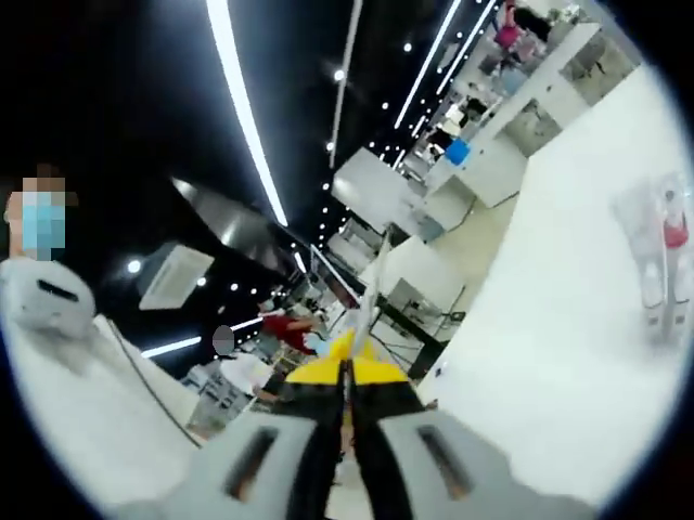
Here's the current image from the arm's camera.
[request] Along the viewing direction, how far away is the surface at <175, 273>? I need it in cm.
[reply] 200 cm
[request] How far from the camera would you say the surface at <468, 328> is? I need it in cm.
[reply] 47 cm
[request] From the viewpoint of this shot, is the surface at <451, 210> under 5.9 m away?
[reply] Yes
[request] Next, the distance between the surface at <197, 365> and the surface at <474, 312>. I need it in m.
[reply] 6.09 m
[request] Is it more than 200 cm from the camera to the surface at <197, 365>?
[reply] Yes
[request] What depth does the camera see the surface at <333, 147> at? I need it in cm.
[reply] 371 cm
